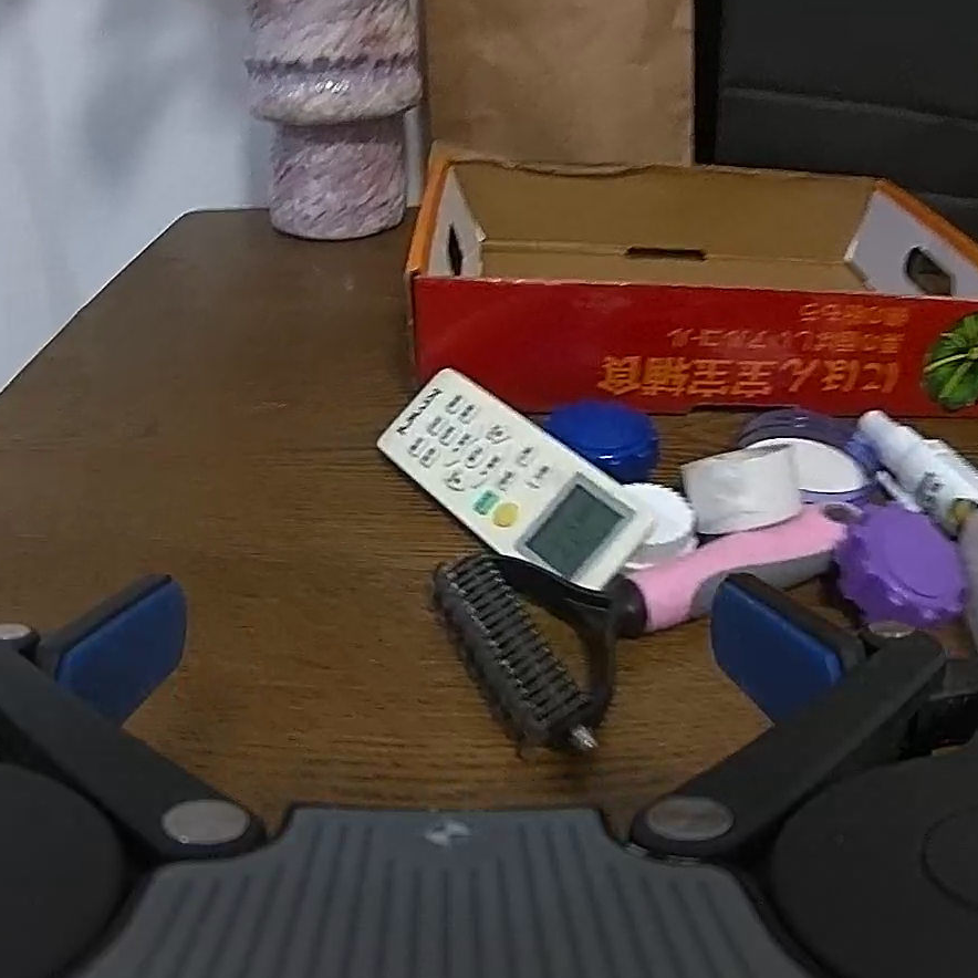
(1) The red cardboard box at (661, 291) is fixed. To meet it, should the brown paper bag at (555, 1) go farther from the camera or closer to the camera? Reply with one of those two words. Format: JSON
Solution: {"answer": "closer"}
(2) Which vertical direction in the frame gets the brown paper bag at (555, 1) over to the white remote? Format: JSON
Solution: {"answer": "down"}
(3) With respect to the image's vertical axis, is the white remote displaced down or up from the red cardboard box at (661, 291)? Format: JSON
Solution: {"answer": "down"}
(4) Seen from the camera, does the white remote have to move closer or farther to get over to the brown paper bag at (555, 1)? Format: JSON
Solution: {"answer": "farther"}
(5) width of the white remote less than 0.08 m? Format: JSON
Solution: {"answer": true}
